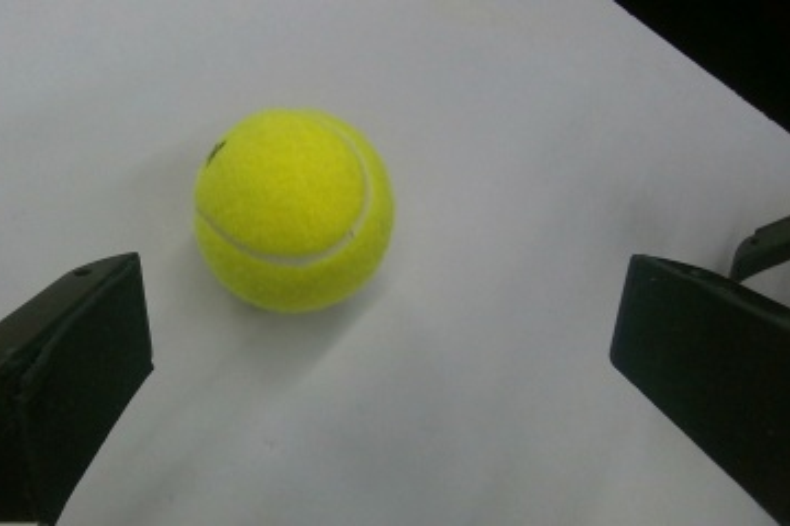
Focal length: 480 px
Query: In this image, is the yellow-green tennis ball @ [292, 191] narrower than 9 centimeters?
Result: yes
